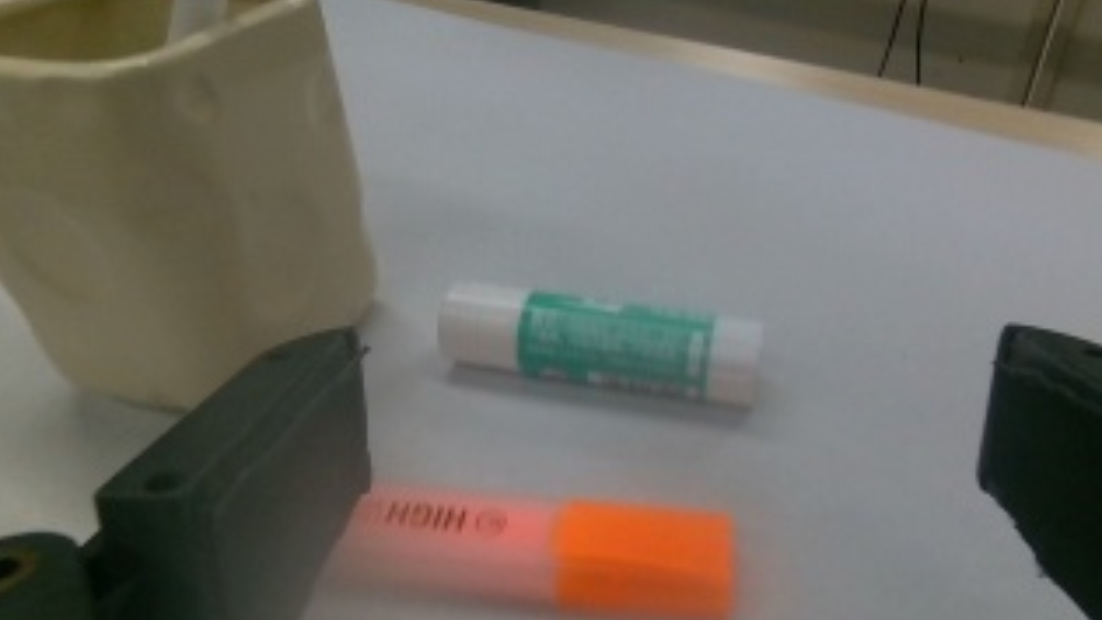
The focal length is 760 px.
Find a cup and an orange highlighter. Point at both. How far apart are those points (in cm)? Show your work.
Cup: at (141, 159), depth ≈ 16.6 cm
Orange highlighter: at (596, 555), depth ≈ 16.9 cm
Offset across the image ≈ 13.3 cm
Depth offset = 16.9 - 16.6 = 0.3 cm
Total distance = √(offset across the image² + depth offset²) = √(13.3² + 0.3²) = 13.3 cm
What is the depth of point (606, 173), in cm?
34.6
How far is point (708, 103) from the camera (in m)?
0.410
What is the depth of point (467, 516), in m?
0.178
